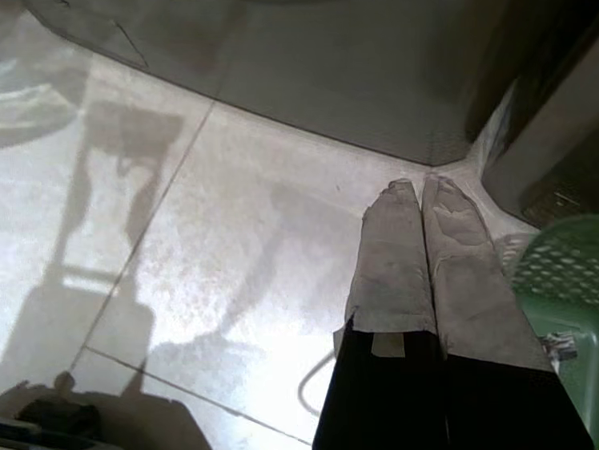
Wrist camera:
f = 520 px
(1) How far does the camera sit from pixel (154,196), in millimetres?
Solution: 767 mm.
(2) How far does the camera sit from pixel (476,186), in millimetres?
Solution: 729 mm.
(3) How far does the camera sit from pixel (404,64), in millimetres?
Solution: 502 mm.
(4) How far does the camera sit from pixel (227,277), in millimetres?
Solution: 732 mm.
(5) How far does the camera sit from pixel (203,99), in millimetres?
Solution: 794 mm.
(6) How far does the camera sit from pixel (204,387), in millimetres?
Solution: 700 mm.
